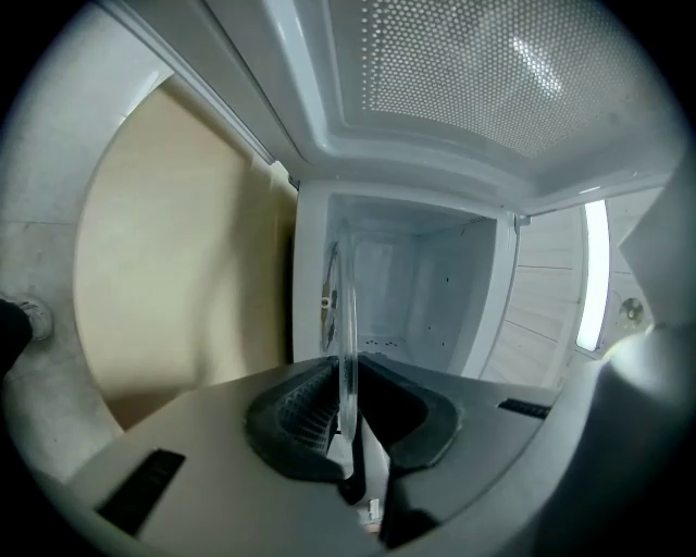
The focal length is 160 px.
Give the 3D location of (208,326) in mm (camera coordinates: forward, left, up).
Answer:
(94, 98, -34)

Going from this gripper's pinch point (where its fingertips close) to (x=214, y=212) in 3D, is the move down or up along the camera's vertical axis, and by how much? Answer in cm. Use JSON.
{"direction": "up", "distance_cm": 9.8}

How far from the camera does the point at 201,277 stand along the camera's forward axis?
0.286 feet

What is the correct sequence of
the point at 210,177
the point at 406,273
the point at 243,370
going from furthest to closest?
the point at 406,273
the point at 243,370
the point at 210,177

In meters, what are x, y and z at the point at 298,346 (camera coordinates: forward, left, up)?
(0.175, 0.055, -0.077)

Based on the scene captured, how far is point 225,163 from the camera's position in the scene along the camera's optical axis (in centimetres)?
8.7

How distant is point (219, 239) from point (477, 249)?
0.27 m

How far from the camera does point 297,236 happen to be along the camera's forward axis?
6.14 inches

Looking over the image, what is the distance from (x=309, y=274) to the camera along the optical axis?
0.16 meters

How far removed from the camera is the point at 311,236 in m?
0.16

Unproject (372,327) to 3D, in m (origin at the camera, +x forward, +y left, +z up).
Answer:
(0.427, -0.067, -0.133)

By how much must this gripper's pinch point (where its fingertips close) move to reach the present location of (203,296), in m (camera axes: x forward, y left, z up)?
(-0.020, 0.104, 0.041)

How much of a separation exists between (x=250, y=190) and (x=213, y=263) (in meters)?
0.07

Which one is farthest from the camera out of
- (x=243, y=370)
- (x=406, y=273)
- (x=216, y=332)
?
(x=406, y=273)

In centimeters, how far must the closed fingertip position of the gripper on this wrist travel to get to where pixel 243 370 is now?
12.0

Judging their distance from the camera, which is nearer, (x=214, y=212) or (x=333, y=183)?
(x=214, y=212)

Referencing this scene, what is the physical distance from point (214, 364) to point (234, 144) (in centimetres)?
16.8

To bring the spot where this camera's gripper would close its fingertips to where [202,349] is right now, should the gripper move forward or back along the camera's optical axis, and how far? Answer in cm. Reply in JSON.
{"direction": "back", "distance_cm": 2.3}

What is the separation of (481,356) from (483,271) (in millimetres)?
106

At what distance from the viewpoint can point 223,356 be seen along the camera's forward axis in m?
0.11

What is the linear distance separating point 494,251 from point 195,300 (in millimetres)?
273

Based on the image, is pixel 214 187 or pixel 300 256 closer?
pixel 214 187

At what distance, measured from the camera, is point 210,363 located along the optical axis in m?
0.09

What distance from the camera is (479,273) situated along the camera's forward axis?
174mm

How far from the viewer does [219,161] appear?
0.265 feet
